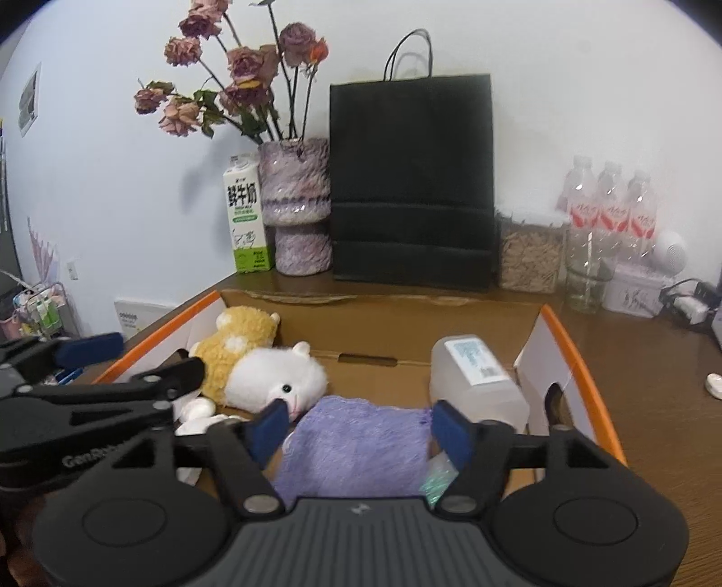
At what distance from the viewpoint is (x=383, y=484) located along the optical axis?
0.579 ft

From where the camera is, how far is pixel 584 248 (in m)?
0.41

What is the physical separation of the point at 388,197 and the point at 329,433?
380 millimetres

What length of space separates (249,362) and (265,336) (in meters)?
0.05

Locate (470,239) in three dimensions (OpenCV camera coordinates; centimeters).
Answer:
(16.0, -12.7, 46.3)

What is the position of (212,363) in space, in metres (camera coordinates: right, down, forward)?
(-0.121, 0.031, 0.252)

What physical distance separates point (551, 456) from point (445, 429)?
4.8 cm

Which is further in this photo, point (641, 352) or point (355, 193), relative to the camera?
point (355, 193)

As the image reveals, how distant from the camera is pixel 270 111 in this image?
1.428 feet

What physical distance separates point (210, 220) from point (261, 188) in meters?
0.26

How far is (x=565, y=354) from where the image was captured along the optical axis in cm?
20.7

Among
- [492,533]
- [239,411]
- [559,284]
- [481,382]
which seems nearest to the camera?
[492,533]

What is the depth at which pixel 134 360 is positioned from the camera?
8.93 inches

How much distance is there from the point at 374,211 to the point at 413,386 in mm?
308

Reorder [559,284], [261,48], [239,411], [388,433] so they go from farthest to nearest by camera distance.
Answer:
[559,284]
[261,48]
[239,411]
[388,433]

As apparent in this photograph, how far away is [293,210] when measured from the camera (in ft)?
1.73

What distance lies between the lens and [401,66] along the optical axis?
461 millimetres

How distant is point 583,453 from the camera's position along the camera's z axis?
0.07 meters

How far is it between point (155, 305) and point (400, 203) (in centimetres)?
88.1

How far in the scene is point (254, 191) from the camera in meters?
0.57

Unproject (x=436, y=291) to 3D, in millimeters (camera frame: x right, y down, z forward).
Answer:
(113, -52, 502)

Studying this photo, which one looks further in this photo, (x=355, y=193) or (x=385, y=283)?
(x=385, y=283)

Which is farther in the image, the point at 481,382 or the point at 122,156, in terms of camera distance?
the point at 122,156
